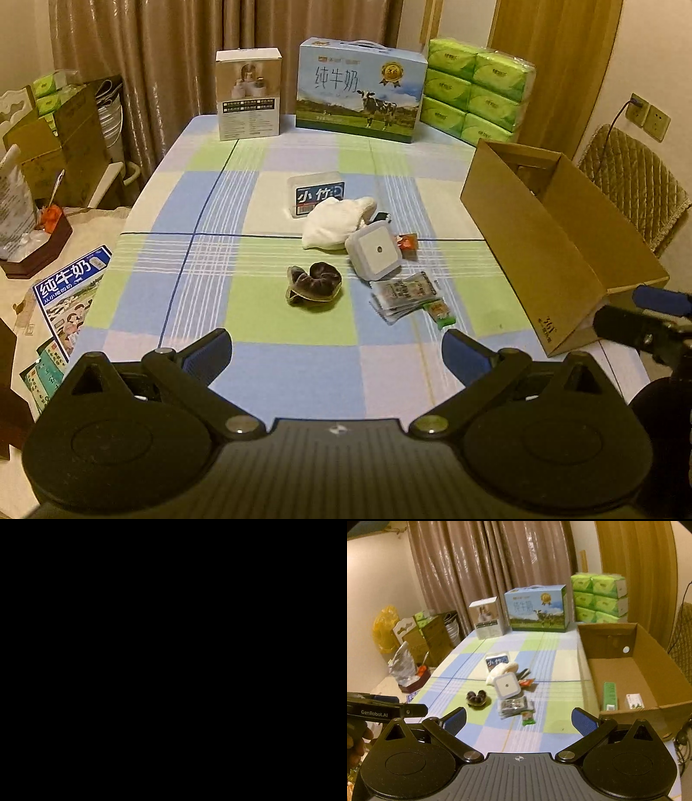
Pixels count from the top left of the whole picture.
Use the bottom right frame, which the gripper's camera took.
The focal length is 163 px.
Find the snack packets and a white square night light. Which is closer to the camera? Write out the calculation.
Snack packets: pixel (516, 707), depth ≈ 38.8 cm
White square night light: pixel (507, 686), depth ≈ 43.9 cm
Depths: 38.8 < 43.9
Closer to the camera: snack packets
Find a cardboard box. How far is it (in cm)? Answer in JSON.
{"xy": [627, 669], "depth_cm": 43.1}
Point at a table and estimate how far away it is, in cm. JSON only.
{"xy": [554, 726], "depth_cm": 34.7}
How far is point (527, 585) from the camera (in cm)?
146.3
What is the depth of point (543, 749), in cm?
30.2
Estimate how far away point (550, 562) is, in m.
1.284
